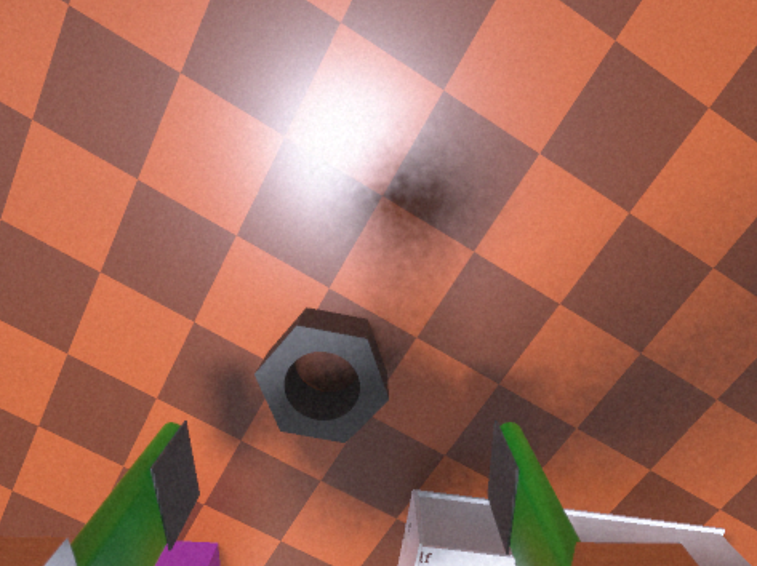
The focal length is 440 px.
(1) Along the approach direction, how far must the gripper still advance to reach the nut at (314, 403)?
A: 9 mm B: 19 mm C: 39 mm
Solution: C: 39 mm
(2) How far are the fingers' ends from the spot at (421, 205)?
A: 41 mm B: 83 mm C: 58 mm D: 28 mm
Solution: B: 83 mm
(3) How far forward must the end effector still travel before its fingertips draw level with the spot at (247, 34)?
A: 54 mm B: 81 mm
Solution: A: 54 mm
